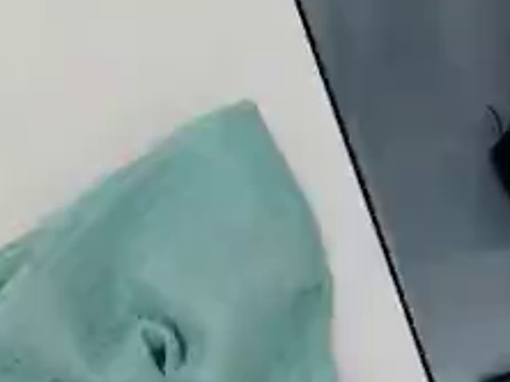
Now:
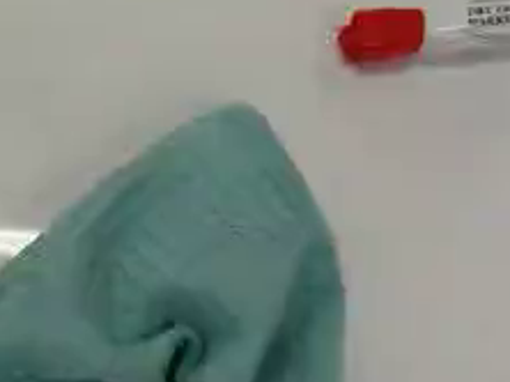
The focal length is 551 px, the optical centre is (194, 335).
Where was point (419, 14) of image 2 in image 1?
out of view
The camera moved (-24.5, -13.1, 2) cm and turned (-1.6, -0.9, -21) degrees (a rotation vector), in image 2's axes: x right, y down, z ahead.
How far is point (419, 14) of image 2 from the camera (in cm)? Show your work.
Same point in image 1: out of view, so can't triangulate
Depth ≈ 20.2 cm
